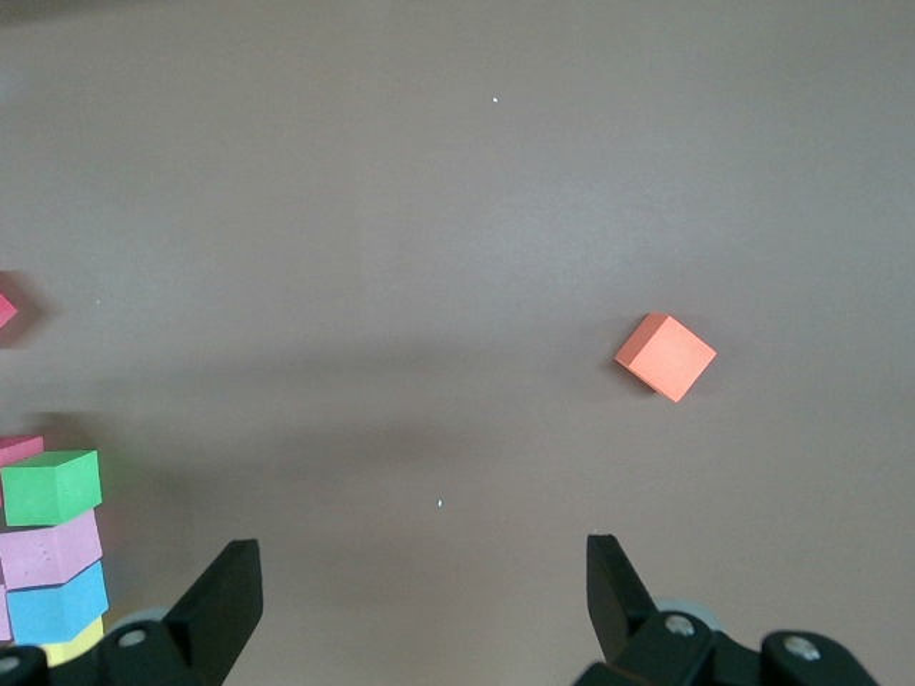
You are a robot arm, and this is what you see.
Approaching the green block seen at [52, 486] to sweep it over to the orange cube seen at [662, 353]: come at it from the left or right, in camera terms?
left
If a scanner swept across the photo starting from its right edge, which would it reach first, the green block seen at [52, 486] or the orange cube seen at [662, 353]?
the orange cube
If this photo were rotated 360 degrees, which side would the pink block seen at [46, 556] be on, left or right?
left
